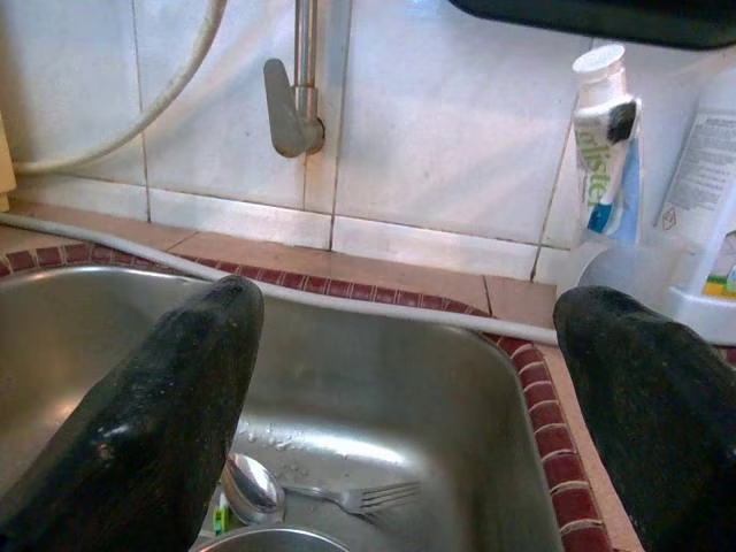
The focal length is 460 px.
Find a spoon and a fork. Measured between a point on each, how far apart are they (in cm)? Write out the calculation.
Spoon: pixel (254, 493), depth ~ 35.9 cm
Fork: pixel (372, 499), depth ~ 36.6 cm
Offset across the image ~ 9.2 cm
Depth offset = 36.6 - 35.9 = 0.7 cm
Total distance = sqrt(offset across the image**2 + depth offset**2) = sqrt(9.2**2 + 0.7**2) = 9.2 cm
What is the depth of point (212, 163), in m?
0.435
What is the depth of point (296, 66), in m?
0.364
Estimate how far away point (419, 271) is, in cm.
42.3
